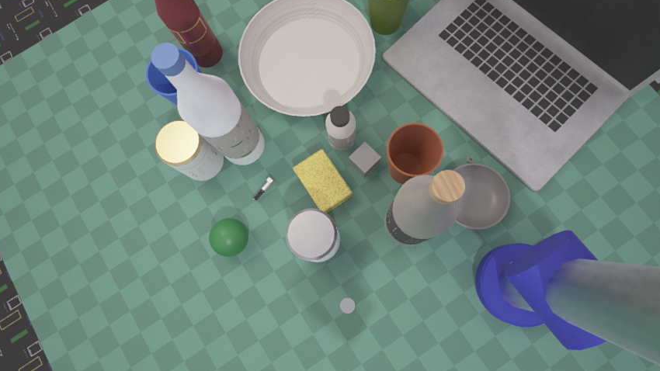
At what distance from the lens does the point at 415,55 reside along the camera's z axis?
2.338ft

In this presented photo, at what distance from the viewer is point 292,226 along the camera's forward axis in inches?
22.16

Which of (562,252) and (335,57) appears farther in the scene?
(335,57)

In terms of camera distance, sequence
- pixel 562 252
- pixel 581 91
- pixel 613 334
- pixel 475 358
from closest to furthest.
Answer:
pixel 613 334 → pixel 562 252 → pixel 475 358 → pixel 581 91

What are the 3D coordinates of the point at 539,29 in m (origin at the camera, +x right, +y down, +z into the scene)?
(0.372, -0.277, 0.708)

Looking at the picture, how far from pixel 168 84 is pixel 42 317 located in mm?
447

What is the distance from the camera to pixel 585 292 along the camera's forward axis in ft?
1.167

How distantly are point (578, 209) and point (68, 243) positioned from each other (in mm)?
866

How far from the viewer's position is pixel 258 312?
648 millimetres

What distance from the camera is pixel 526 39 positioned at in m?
0.705

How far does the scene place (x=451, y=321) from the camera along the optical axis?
62.7 cm

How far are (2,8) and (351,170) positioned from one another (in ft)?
6.760

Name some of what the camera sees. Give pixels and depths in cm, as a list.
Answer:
- sponge (323, 182): 64.7 cm
- coin (347, 305): 63.9 cm
- bottle (210, 107): 49.8 cm
- bolt (264, 188): 67.8 cm

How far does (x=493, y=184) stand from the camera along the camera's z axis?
65.8 centimetres

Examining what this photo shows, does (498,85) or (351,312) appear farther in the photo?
(498,85)

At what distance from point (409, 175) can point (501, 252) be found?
0.194 m

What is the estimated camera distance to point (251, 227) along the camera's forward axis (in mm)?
677

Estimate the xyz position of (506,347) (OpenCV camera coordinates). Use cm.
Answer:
(27.3, 25.0, 61.4)
